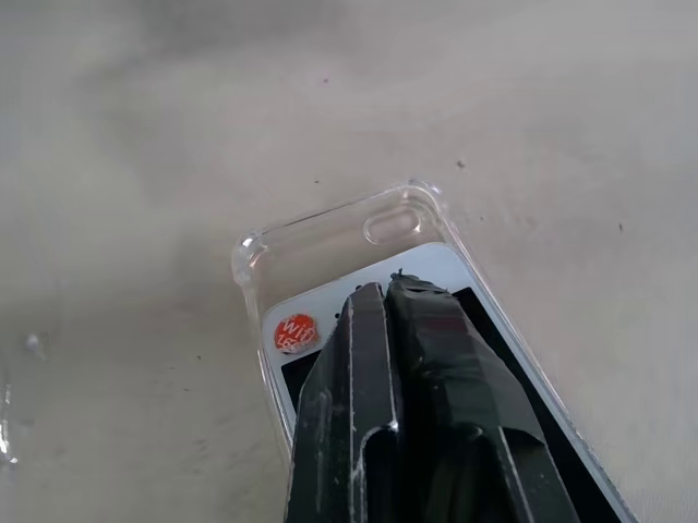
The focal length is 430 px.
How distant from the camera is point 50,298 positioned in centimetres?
11.9

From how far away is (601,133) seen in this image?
125 mm

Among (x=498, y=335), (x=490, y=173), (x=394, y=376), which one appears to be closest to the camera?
(x=394, y=376)

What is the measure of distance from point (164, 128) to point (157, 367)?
0.260 feet

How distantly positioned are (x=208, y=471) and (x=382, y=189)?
0.279 ft

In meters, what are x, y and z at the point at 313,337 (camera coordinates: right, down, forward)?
(-0.007, 0.018, 0.103)

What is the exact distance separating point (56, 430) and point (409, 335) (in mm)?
91

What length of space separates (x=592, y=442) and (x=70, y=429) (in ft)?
0.396

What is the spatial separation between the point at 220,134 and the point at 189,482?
100 mm

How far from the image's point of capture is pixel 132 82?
5.97 inches

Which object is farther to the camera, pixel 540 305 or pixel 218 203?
pixel 218 203

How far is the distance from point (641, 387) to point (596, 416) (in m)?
0.012

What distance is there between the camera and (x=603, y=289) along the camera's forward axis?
106 mm

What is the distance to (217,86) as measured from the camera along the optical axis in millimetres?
147

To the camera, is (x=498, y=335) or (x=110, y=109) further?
(x=110, y=109)

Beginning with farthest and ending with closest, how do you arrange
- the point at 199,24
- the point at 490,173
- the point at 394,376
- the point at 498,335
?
the point at 199,24
the point at 490,173
the point at 498,335
the point at 394,376

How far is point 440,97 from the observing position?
0.137m

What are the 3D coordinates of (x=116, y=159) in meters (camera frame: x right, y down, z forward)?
(-0.073, -0.033, 0.138)

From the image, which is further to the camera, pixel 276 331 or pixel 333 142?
pixel 333 142

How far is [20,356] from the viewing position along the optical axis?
0.113 metres

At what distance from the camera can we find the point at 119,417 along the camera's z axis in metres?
0.103

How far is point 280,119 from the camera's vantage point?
0.457ft

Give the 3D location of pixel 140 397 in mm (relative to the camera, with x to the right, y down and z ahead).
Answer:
(-50, 34, 105)
